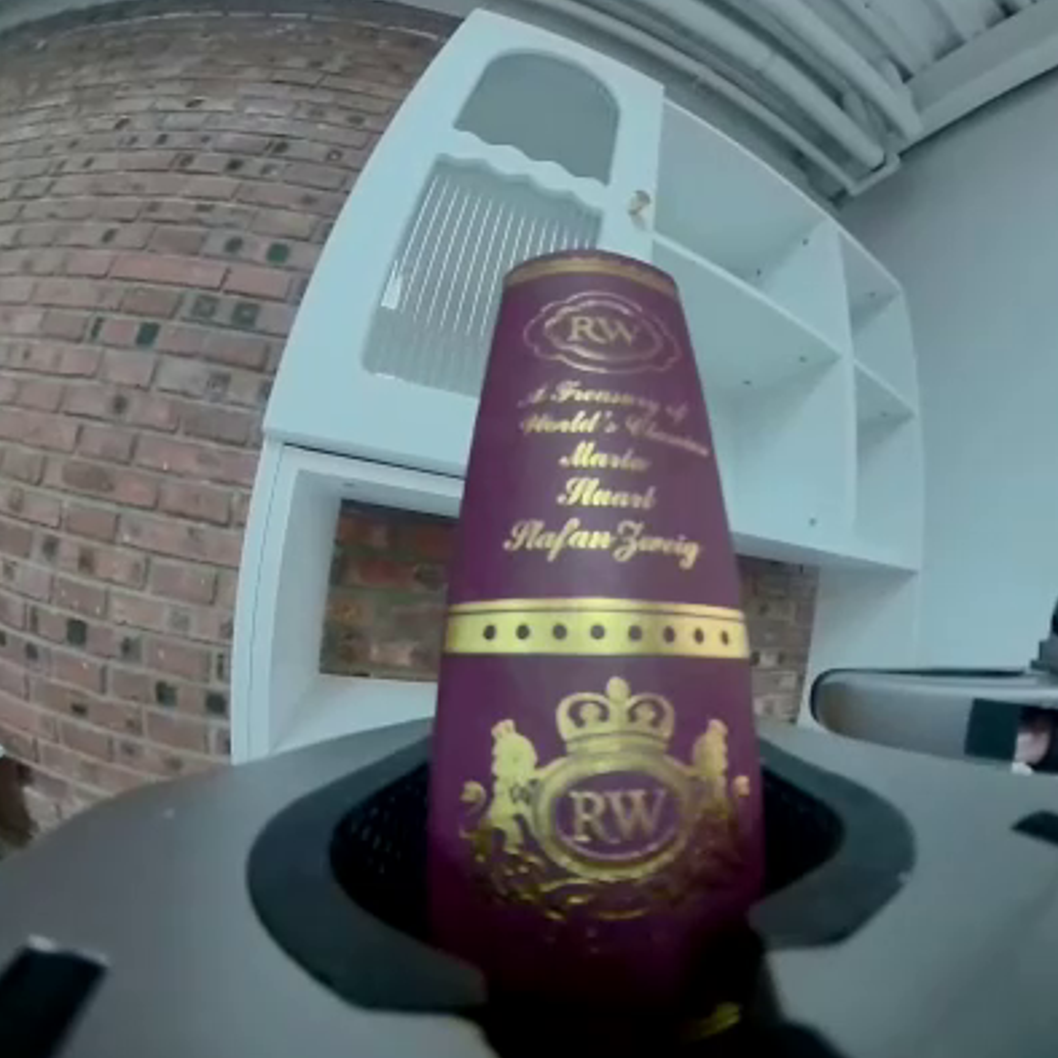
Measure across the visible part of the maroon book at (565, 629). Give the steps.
True span ≈ 5.7 cm
Edge pixels: (447, 629), (745, 629)
Span in the image = 745 - 447 = 298 px
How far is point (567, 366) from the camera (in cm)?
8.7
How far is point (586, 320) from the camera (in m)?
0.095
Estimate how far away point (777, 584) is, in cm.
90.1
